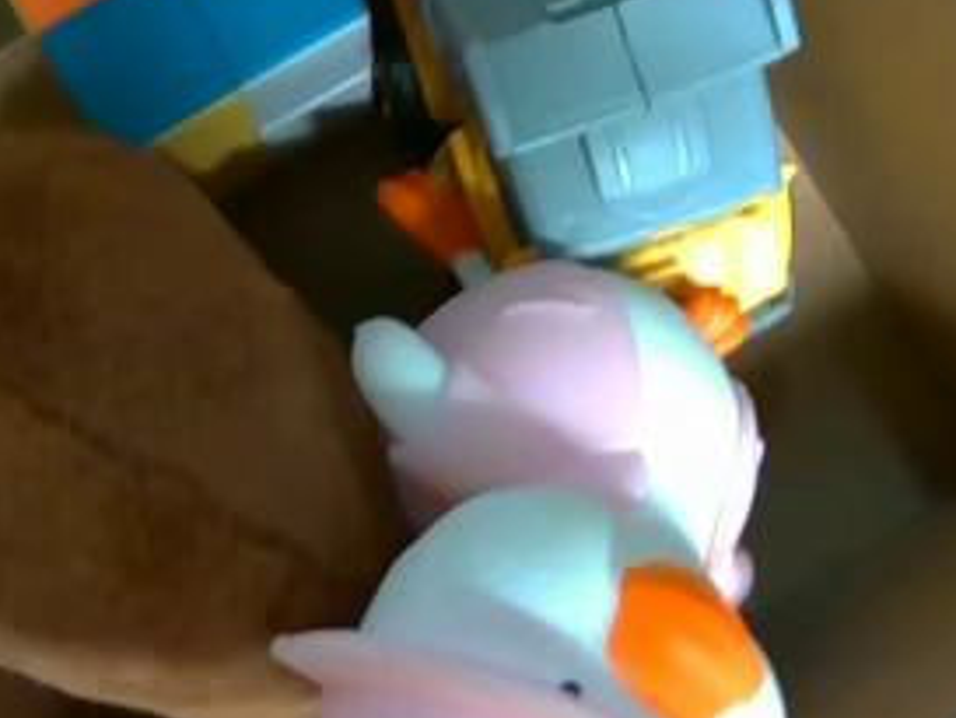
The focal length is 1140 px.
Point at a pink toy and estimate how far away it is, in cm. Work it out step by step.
Position in the image: (562, 387)
Edge pixels: (355, 357), (756, 455)
Apparent span = sqrt((756 - 355)^2 + (455 - 357)^2) = 413 px
True span ≈ 5.9 cm
Distance from the camera = focal length * true span / apparent span = 1140 * 5.9 / 413 = 16.3 cm
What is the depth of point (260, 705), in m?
0.153
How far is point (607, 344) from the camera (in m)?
0.152
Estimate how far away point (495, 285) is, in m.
0.159
